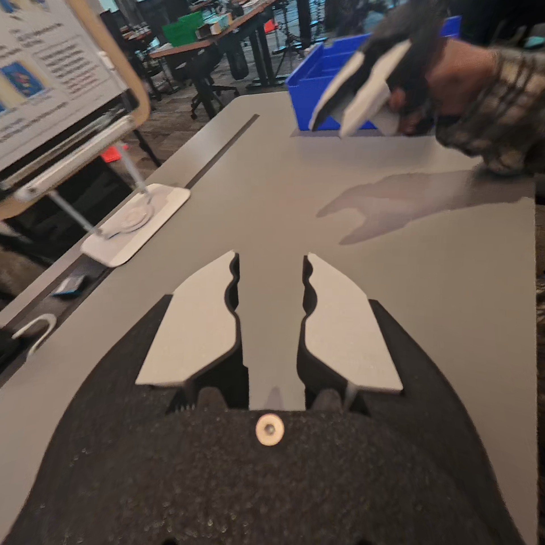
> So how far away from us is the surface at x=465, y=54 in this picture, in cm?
22.6 centimeters.
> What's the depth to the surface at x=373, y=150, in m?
0.435 meters.
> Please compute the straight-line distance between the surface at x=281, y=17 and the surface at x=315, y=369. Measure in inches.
225.8 inches.
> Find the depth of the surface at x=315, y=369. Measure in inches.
2.8 inches.
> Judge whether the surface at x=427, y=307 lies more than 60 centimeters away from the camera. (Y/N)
N.
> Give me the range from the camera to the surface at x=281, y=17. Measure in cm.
384.3 centimeters.
